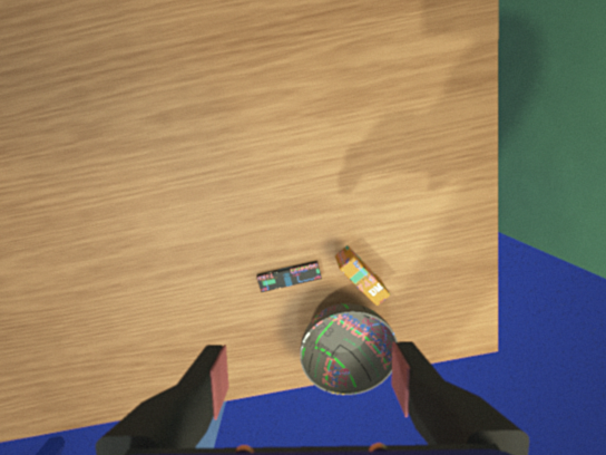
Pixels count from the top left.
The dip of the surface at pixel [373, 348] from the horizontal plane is 48 deg.
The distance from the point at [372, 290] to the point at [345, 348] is 10.6 cm.
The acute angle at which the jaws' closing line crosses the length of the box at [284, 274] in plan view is 12 deg.
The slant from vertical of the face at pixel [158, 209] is 90 deg.
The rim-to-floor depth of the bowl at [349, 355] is 4.2 cm.
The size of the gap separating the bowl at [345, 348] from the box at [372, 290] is 0.8 cm.
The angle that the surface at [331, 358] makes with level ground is 44 deg.
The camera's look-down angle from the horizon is 74 deg.
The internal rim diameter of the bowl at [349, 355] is 10.5 cm.
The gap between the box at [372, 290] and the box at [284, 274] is 2.0 cm.
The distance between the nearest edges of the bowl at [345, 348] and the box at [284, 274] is 3.3 cm.
